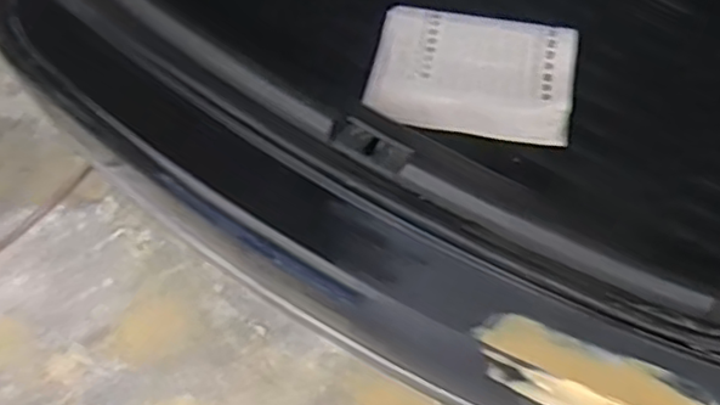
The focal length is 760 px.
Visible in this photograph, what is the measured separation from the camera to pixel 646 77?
1.091m

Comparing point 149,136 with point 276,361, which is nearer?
point 149,136

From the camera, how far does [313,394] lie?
1440mm

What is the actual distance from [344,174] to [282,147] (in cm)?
7.7

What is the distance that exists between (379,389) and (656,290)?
0.777m

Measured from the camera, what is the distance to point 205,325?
61.52 inches

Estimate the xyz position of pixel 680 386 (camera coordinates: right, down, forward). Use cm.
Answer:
(32.7, 19.0, 72.9)

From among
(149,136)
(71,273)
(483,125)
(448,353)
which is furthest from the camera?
(71,273)

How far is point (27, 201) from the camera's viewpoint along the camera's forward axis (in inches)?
69.52

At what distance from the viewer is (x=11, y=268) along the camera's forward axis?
1706mm

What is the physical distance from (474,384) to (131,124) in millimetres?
748

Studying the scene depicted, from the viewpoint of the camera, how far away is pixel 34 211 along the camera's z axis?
1721mm

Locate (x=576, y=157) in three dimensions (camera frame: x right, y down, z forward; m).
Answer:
(0.299, -0.063, 1.016)

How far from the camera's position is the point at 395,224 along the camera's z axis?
0.842 metres

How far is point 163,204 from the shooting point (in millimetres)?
1614

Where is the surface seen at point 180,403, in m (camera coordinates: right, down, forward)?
(-0.308, 0.362, 1.485)

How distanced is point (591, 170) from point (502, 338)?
0.325 metres

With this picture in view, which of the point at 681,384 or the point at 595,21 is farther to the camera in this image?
the point at 595,21

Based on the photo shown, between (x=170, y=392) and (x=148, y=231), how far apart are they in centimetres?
37.0

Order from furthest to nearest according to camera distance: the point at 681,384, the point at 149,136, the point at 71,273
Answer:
the point at 71,273 > the point at 149,136 > the point at 681,384

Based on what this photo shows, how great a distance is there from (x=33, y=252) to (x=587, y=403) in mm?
1291

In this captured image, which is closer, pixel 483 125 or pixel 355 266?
pixel 355 266

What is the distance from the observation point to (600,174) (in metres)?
0.982
